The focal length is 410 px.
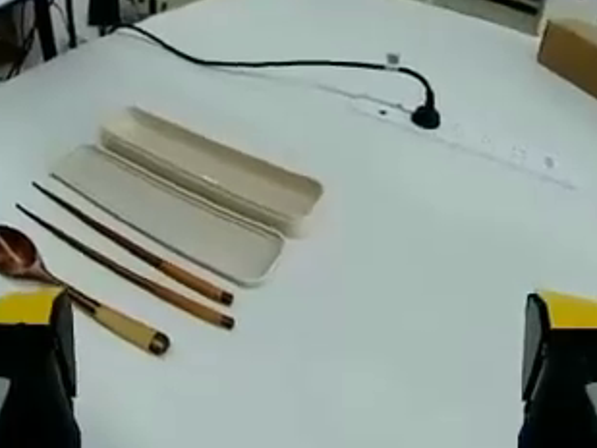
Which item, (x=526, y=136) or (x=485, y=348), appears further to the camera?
(x=526, y=136)

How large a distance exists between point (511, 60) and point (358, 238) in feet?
1.88

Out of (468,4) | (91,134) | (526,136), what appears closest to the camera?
(91,134)

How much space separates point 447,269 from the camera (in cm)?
32.2

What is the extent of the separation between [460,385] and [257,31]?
2.025ft

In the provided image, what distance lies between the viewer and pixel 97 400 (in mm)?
221

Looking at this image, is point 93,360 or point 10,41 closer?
point 93,360

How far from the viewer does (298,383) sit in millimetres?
251

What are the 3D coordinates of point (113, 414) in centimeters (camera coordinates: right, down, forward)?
(-11.0, 12.6, 21.8)

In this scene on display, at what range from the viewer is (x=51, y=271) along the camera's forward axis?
0.28 metres

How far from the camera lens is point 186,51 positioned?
0.56 metres

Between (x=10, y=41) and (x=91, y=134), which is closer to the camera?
(x=91, y=134)

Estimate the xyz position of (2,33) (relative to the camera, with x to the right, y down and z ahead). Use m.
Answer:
(-1.936, -1.088, 1.923)

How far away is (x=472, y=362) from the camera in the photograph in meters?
0.26

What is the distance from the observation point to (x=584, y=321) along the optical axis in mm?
88

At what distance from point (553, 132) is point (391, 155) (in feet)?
0.89

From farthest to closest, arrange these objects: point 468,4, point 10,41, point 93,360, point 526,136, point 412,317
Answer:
point 468,4 → point 10,41 → point 526,136 → point 412,317 → point 93,360

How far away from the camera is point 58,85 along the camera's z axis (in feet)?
1.55

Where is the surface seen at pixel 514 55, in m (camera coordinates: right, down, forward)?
(0.443, -0.314, 0.690)

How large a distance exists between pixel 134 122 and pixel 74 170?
3.37 inches

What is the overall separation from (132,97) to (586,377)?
0.51 metres

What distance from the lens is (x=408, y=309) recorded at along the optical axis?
294 mm

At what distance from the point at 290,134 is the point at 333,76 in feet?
0.53
